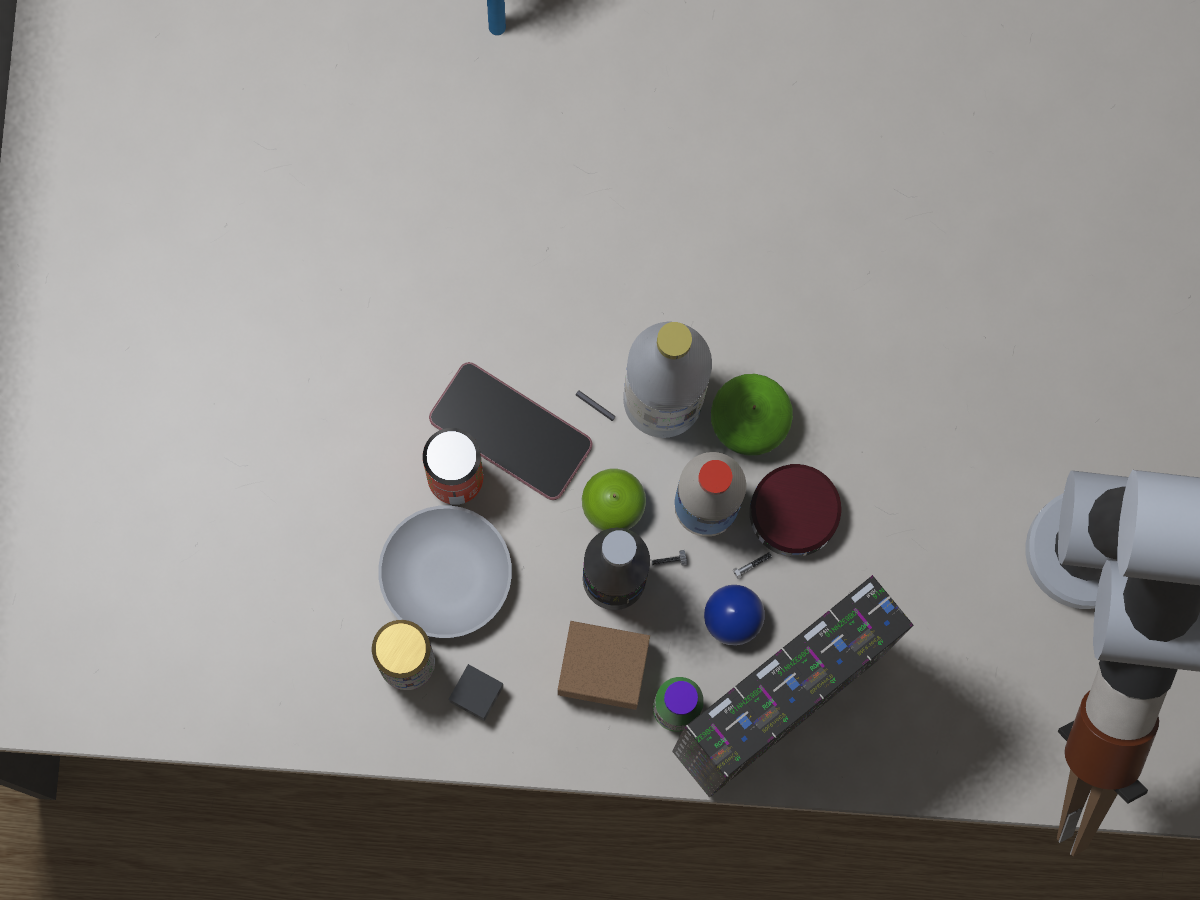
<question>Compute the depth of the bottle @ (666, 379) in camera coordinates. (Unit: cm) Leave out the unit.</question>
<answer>300</answer>
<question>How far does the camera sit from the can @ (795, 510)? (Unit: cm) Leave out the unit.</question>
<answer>317</answer>
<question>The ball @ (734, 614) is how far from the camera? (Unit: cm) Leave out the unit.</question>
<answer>314</answer>
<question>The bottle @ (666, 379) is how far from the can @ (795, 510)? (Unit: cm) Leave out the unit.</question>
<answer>24</answer>
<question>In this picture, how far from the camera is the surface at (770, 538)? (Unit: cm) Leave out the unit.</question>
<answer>317</answer>
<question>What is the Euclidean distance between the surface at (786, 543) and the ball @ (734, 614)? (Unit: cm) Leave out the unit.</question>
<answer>9</answer>
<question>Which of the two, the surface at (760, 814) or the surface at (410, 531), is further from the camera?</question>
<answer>surface at (760, 814)</answer>
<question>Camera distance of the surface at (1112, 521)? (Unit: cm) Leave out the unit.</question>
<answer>283</answer>
